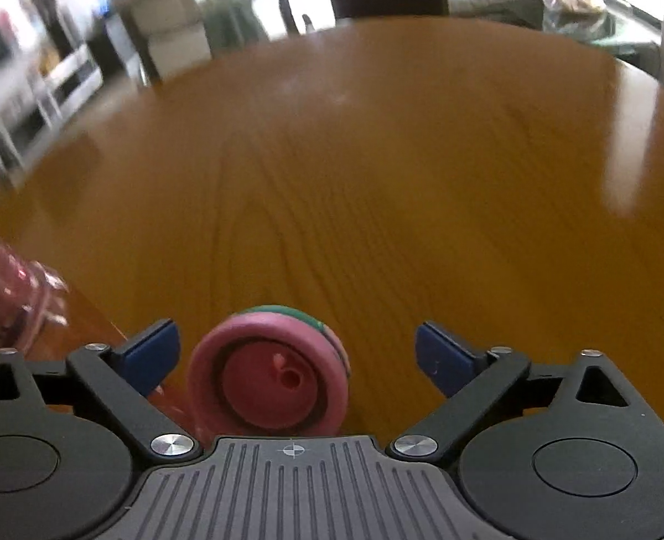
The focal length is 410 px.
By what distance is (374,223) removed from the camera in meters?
0.302

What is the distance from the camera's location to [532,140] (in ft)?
1.039

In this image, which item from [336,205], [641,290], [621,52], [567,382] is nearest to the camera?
[567,382]

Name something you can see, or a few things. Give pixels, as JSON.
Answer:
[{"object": "cap", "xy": [270, 373]}]

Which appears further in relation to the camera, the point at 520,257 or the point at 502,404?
the point at 520,257

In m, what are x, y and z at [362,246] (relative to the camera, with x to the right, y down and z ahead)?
(0.022, -0.016, 0.289)

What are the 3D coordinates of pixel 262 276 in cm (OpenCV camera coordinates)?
(-5.0, 0.5, 29.2)

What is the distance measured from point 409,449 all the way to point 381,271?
8.24 inches

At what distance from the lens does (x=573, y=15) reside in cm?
123.6

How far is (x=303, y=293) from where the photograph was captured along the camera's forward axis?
27.3cm

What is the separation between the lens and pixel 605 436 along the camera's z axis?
58 mm

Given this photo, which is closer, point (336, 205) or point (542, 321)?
point (542, 321)

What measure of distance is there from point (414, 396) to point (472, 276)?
87 mm

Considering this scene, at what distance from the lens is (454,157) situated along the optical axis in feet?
1.079

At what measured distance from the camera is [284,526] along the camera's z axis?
4.7cm

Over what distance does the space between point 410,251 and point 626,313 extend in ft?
0.495

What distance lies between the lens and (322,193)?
0.339 meters

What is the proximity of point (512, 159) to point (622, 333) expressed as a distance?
174 mm
